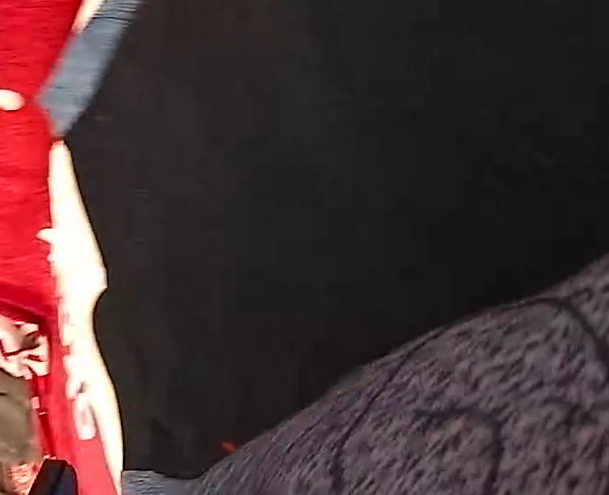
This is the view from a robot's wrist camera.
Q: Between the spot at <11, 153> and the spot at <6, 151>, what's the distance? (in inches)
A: 0.2
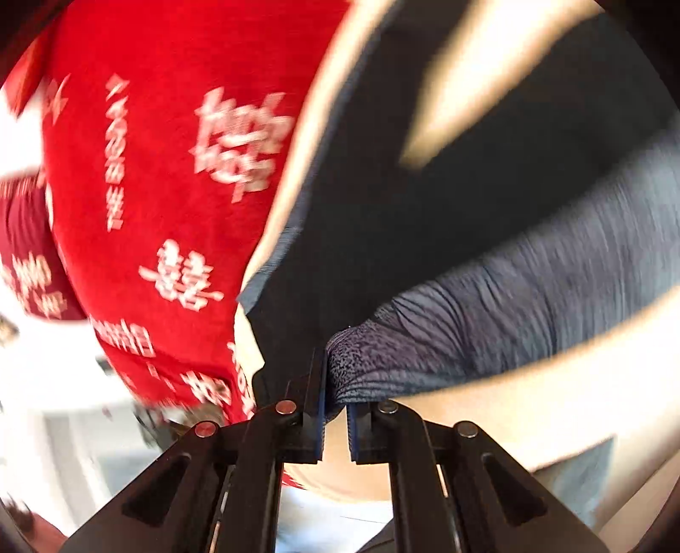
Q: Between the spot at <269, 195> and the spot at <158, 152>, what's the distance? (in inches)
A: 7.5
